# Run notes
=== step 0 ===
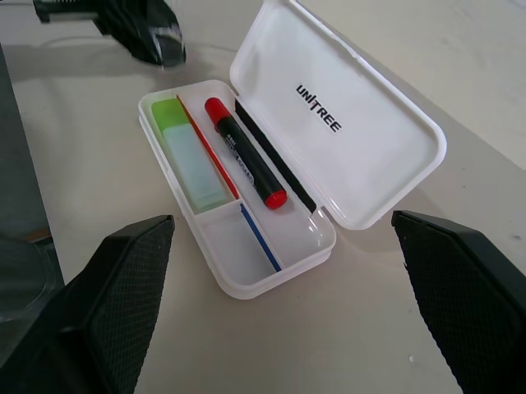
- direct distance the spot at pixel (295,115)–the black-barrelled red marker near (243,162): 5.5 cm
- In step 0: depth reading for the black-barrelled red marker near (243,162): 26.2 cm
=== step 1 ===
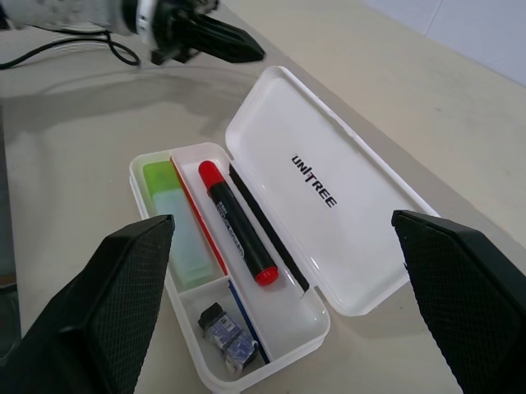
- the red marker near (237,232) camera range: 25.5 cm
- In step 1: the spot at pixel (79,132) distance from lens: 33.1 cm
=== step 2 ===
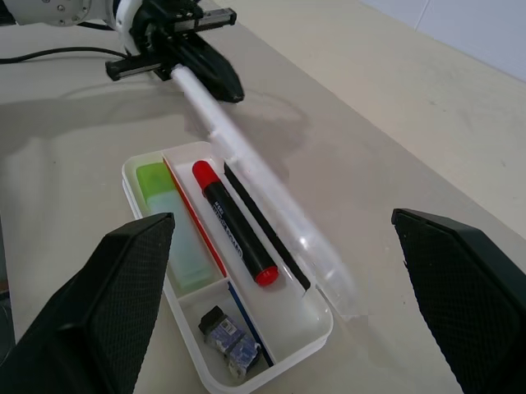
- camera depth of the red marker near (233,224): 25.3 cm
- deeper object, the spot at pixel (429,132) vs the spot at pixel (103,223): The spot at pixel (429,132)
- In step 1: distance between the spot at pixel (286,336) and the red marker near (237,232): 8.5 cm
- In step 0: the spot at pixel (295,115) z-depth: 25.0 cm
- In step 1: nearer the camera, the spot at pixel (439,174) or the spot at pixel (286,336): The spot at pixel (286,336)
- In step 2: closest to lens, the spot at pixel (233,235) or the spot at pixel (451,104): The spot at pixel (233,235)
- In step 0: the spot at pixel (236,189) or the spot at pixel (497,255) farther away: The spot at pixel (236,189)
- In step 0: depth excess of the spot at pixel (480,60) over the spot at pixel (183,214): 18.1 cm
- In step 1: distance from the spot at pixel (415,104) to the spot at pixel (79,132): 43.9 cm
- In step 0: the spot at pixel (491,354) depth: 6.1 cm
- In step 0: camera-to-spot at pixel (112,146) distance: 27.1 cm
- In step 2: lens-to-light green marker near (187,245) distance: 25.4 cm
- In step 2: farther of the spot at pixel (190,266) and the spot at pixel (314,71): The spot at pixel (314,71)
